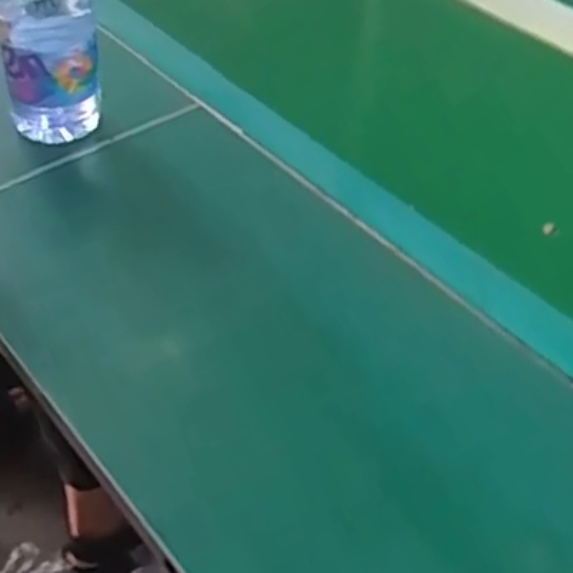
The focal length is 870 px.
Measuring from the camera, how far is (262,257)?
24.75 inches

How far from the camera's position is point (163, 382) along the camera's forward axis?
0.654 meters

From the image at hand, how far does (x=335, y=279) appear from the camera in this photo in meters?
0.633

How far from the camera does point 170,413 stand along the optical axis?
0.666 meters

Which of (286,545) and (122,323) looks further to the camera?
(286,545)

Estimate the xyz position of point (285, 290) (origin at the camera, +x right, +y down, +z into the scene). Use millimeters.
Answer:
(-1, 3, 635)

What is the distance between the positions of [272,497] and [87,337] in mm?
198

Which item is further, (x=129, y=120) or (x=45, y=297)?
(x=129, y=120)

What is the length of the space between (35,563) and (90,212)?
26.65 inches

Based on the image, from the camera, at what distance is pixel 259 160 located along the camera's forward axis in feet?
2.116

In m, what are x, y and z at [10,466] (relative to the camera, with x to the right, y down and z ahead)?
(-0.387, 0.253, 1.217)

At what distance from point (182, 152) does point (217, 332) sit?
0.143 meters

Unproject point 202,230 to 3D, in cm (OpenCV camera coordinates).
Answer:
(-6.1, -4.0, 62.8)

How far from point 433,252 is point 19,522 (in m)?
0.811

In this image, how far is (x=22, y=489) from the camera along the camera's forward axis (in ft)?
4.046

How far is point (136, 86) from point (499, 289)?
330mm

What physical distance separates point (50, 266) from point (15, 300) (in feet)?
0.116

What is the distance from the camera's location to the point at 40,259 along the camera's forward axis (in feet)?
1.984

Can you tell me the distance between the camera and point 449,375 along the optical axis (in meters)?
0.661

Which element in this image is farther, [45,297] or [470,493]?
[470,493]

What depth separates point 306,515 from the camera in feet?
2.303
